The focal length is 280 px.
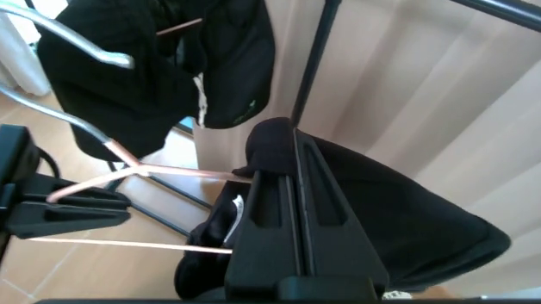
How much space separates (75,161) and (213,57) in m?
1.002

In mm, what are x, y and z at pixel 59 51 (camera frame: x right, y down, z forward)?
(-376, -179, 482)

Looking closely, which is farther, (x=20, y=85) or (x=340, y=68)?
(x=20, y=85)

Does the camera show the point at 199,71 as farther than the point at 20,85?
No

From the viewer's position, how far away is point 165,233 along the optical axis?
3.860 ft

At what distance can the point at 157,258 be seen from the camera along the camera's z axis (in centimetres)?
118.0

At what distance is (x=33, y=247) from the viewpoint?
3.668ft

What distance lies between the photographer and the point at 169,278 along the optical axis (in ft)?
3.738

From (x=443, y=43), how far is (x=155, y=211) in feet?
3.867

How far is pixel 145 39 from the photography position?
1.738 ft

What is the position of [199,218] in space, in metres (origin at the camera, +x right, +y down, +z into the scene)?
(-0.318, 0.295, 1.239)

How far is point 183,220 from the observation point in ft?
3.995

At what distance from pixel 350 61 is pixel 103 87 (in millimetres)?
535

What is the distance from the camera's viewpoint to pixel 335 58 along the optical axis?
65.3 cm

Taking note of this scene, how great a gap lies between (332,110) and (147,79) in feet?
1.587

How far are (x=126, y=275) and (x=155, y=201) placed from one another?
0.317 m

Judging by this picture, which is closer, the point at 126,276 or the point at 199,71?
the point at 199,71

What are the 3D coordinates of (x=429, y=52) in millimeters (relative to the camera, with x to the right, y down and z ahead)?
(322, -201, 563)

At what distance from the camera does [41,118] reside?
4.448ft

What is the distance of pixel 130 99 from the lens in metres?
0.596

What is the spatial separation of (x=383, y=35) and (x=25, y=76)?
175.7cm
